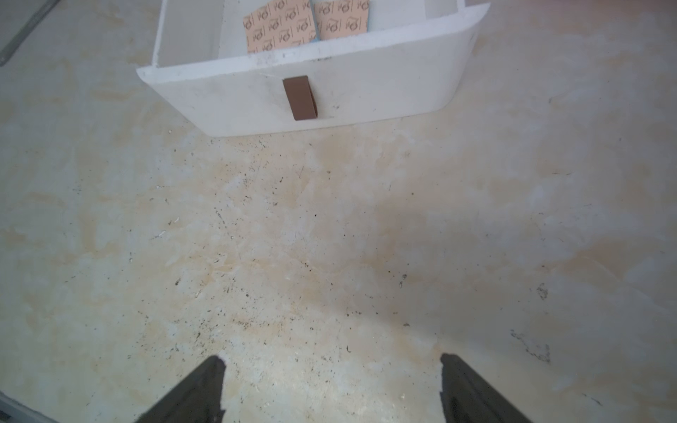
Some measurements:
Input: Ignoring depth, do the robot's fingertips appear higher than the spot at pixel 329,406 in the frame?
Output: yes
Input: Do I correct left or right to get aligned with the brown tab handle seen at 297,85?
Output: left
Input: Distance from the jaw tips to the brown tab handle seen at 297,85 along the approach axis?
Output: 14.3 cm
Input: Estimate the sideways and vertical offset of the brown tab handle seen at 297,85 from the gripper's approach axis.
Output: left by 3.4 cm, up by 9.3 cm
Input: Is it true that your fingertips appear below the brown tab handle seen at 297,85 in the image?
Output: yes
